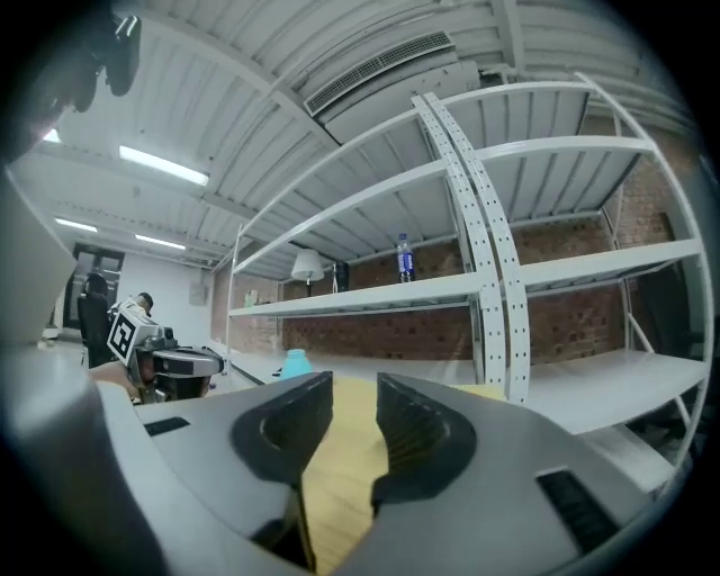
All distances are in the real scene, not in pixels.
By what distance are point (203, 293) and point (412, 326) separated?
20.125 feet

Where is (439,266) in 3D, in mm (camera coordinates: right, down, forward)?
(547, -157, 1048)

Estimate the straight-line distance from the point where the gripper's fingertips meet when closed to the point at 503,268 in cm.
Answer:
46.7

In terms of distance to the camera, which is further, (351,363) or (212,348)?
(212,348)

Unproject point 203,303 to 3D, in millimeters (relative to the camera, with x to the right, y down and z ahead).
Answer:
(-4823, 417, 4277)

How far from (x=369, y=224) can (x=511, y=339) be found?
0.80 m

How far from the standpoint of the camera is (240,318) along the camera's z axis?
2.80 m

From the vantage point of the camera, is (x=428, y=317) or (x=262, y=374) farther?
(x=428, y=317)

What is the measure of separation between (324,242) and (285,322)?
1.27 meters

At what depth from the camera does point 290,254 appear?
1199 mm

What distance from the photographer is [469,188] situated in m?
0.41

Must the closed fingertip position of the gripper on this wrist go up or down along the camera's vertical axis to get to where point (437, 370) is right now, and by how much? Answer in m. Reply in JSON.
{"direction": "down", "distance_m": 0.355}

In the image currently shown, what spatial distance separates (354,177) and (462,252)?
83.4 centimetres

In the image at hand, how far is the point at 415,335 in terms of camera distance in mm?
1070

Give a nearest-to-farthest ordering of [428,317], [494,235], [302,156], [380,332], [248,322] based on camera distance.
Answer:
[494,235]
[428,317]
[380,332]
[302,156]
[248,322]

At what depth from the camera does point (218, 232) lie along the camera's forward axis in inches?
122.05

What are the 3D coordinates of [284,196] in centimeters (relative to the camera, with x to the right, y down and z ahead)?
(-53.3, -69.2, 110.8)

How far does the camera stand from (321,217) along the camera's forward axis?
2.545ft

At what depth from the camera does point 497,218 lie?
368mm

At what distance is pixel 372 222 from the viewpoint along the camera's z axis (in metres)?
0.88

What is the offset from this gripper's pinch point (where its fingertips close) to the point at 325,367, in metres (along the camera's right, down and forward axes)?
(-0.190, 0.447, 0.927)

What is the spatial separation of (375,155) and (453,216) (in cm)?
57.2

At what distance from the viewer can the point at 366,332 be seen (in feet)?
4.23

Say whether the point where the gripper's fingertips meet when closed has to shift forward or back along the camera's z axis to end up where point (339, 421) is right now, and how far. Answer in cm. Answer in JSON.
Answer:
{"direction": "forward", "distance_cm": 15.9}

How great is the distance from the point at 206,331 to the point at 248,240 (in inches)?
143.88

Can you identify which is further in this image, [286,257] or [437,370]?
[286,257]

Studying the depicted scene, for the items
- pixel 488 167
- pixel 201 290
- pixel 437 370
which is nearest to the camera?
pixel 488 167
